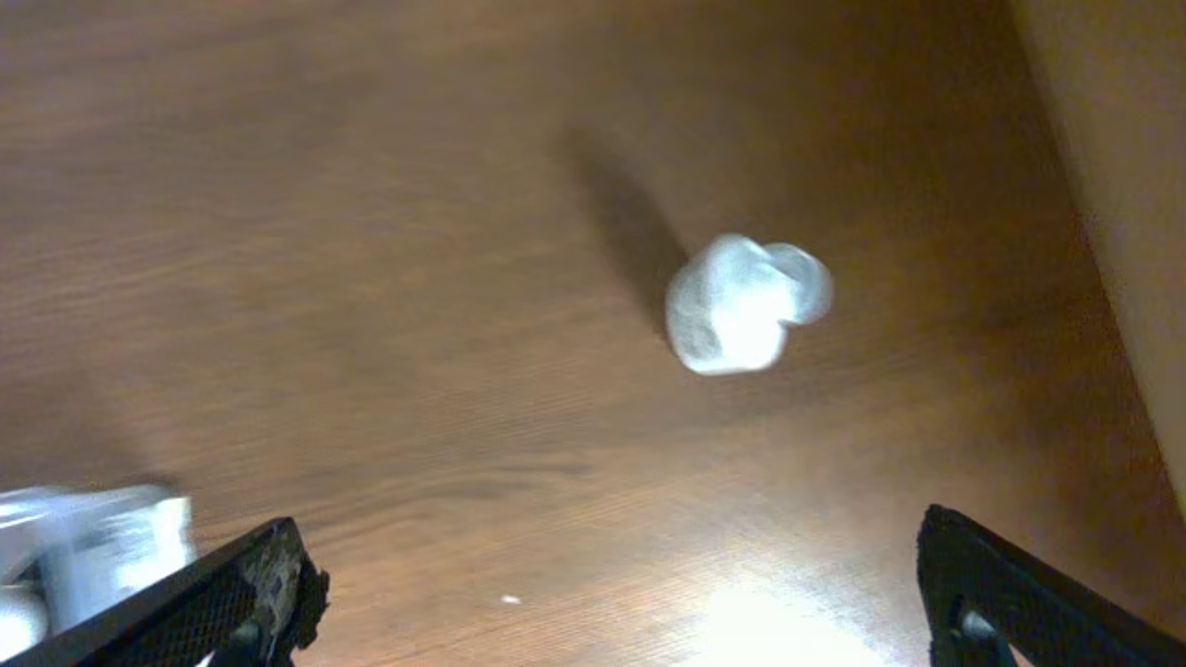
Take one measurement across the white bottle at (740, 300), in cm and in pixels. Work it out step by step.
Actual size ≈ 6.1 cm
Edges: (697, 255), (783, 345)
Apparent size = √((783 - 697)² + (345 - 255)²) = 124 px
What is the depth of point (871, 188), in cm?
39.6
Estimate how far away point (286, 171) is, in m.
0.361
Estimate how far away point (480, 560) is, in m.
0.348
